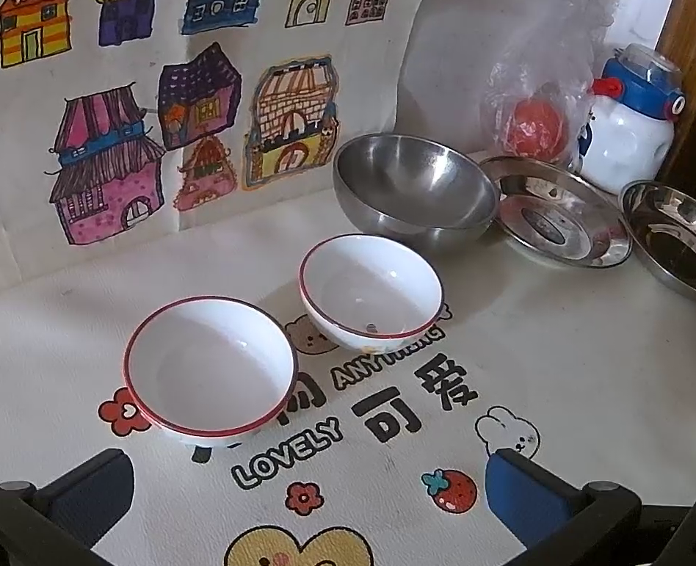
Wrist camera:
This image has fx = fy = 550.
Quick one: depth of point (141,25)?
The camera is 11 in from point (141,25).

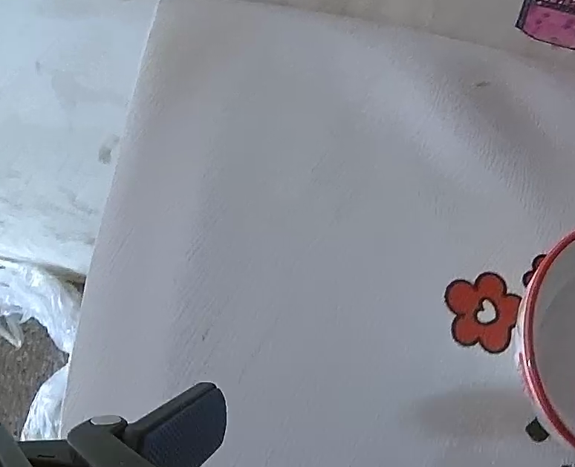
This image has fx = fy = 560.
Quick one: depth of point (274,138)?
The camera is 9 in from point (274,138).

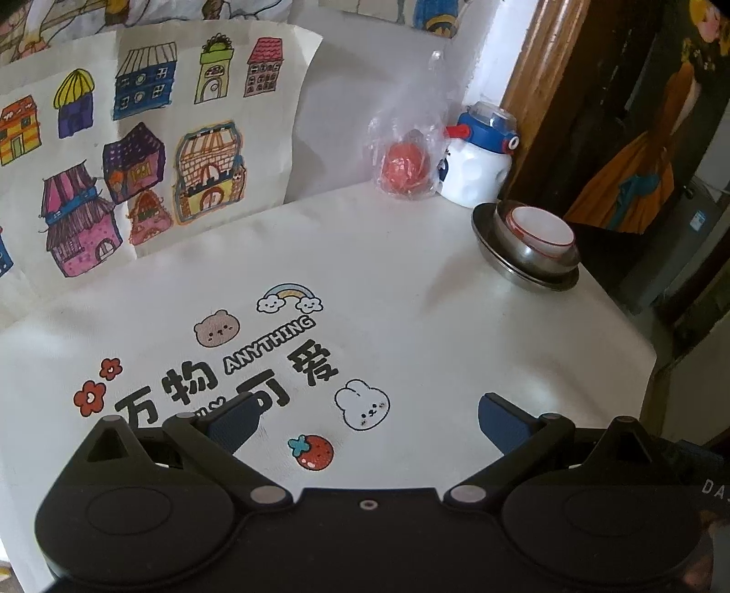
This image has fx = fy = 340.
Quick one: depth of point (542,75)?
The camera is 15 in from point (542,75).

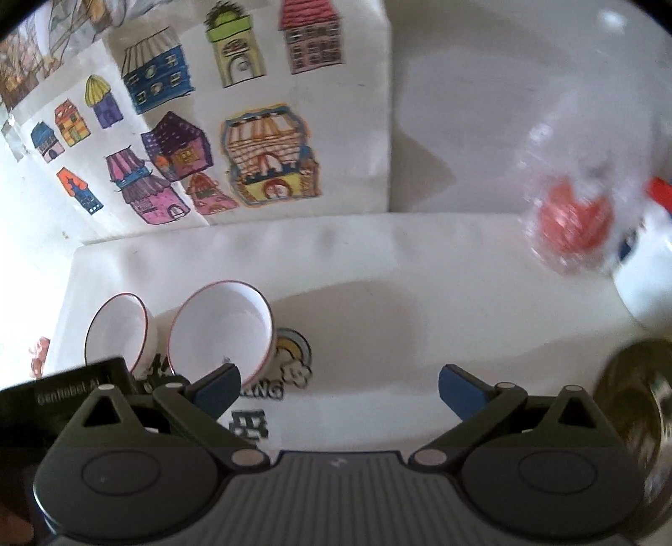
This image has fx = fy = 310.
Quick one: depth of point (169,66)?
The camera is 6 in from point (169,66).

